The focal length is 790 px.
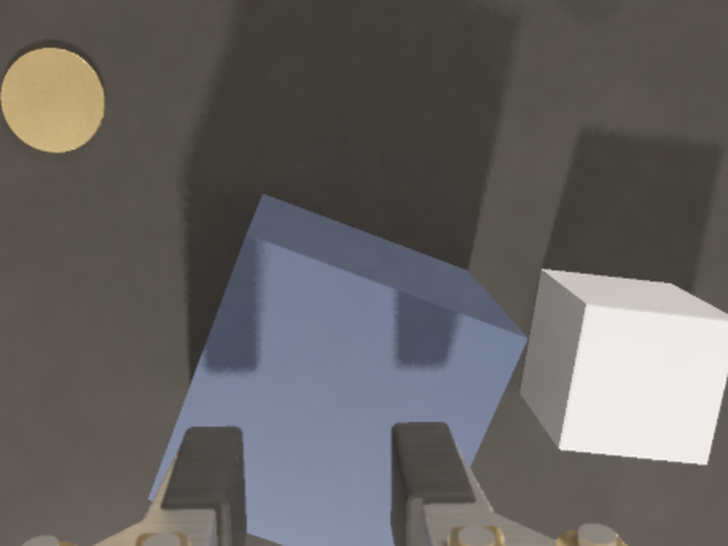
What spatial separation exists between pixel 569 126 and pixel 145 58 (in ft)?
0.358

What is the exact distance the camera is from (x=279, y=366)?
0.154 m

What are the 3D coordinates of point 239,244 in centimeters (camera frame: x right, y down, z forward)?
(-3.3, -0.8, 20.6)

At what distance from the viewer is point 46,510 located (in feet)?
0.720

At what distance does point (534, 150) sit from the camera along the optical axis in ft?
0.676

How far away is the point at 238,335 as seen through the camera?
152mm

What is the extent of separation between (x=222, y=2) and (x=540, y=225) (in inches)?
3.92

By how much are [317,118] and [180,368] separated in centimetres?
7.6

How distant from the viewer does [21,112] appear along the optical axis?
0.631 ft

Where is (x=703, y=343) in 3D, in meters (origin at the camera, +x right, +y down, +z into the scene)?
(0.076, 0.016, 0.183)

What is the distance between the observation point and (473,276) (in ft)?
0.697

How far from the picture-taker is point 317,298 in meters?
0.151

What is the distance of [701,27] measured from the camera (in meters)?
0.202
